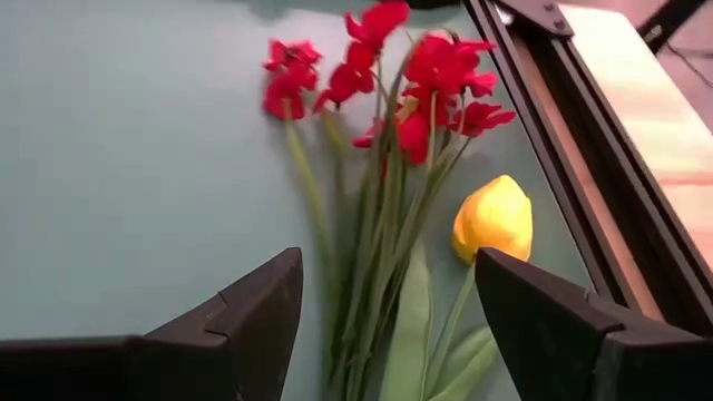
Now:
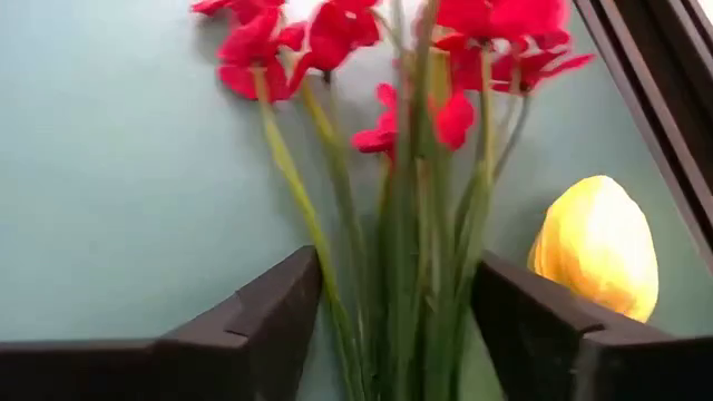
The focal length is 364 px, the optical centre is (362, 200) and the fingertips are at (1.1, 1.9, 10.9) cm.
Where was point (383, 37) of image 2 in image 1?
[375, 87]
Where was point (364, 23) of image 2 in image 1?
[365, 79]
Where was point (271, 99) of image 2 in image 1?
[293, 117]
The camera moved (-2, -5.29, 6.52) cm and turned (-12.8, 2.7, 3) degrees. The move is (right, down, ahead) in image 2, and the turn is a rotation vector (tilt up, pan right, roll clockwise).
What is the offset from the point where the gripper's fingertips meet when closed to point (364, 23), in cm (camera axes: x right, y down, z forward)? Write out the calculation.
Same point in image 1: (365, 79)
Lens distortion: small
Without the rotation = (365, 79) rotated by (12.8, -2.7, -3) degrees = (338, -20)
Parallax in y = -20 - 23 = -43 px
Pixels from centre = -20 - 200 = -220 px
Depth = (focal length * move down - pixels from centre * move ahead) / parallax = (364 * (-5.29) - (-220) * 6.52) / (-43) = (-1925.56 - (-1434.4)) / (-43) = -491.16 / (-43) = 11.4 cm
Right of the camera = (x - centre x) * depth / focal length = (364 - 362) * 11.4 / 364 = 0.1 cm
Down from the camera = (y - centre y) * depth / focal length = (23 - 200) * 11.4 / 364 = -5.5 cm
From the fingertips = (right, down, depth) - fingertips = (0.1, -5.5, 11.4) - (1.1, 1.9, 10.9) = (-1.0, -7.4, 0.5) cm
Would closing now pinch that exact spot? no
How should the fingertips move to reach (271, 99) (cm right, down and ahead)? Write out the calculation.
Same point in image 1: (293, 117)
Lens distortion: small
Without the rotation = (293, 117) rotated by (12.8, -2.7, -3) degrees = (262, 29)
Parallax in y = 29 - 99 = -70 px
Pixels from centre = 29 - 200 = -171 px
Depth = (focal length * move down - pixels from centre * move ahead) / parallax = (364 * (-5.29) - (-171) * 6.52) / (-70) = (-1925.56 - (-1114.92)) / (-70) = -810.64 / (-70) = 11.6 cm
Right of the camera = (x - centre x) * depth / focal length = (271 - 362) * 11.6 / 364 = -2.9 cm
Down from the camera = (y - centre y) * depth / focal length = (99 - 200) * 11.6 / 364 = -3.2 cm
From the fingertips = (right, down, depth) - fingertips = (-2.9, -3.2, 11.6) - (1.1, 1.9, 10.9) = (-4.0, -5.1, 0.7) cm
Would closing now pinch that exact spot? no
